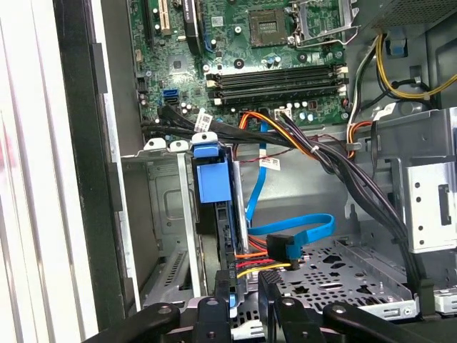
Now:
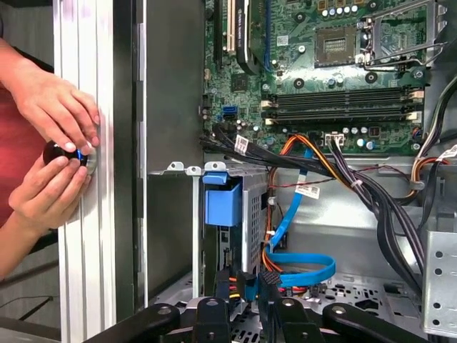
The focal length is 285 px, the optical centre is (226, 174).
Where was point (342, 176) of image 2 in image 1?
[301, 144]
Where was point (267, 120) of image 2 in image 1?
[216, 100]
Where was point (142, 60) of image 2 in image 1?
[96, 18]
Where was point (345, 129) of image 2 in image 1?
[288, 104]
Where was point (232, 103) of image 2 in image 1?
[171, 86]
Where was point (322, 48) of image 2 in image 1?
[257, 29]
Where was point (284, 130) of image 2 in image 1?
[232, 109]
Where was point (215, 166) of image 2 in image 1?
[204, 137]
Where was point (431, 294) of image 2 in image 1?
[415, 219]
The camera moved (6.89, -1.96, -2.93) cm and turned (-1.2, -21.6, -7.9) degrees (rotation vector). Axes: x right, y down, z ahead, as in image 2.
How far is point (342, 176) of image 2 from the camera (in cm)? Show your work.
Same point in image 1: (301, 144)
Lens distortion: small
With the camera's turn undone = (301, 144) rotated by (1.2, 21.6, 7.9) degrees = (441, 152)
Shift in x = 441 - 342 = 99 px
Pixels from centre = 441 - 226 = 215 px
Depth = (focal length * move right - pixels from centre * move ahead) / shift = (285 * 6.89 - 215 * (-2.93)) / 99 = (1963.65 - (-629.95)) / 99 = 2593.6 / 99 = 26.2 cm
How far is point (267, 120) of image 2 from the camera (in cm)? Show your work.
Same point in image 1: (216, 100)
Lens distortion: small
With the camera's turn undone = (216, 100) rotated by (1.2, 21.6, 7.9) degrees = (339, 95)
Shift in x = 339 - 267 = 72 px
Pixels from centre = 339 - 226 = 113 px
Depth = (focal length * move right - pixels from centre * move ahead) / shift = (285 * 6.89 - 113 * (-2.93)) / 72 = (1963.65 - (-331.09)) / 72 = 2294.74 / 72 = 31.9 cm
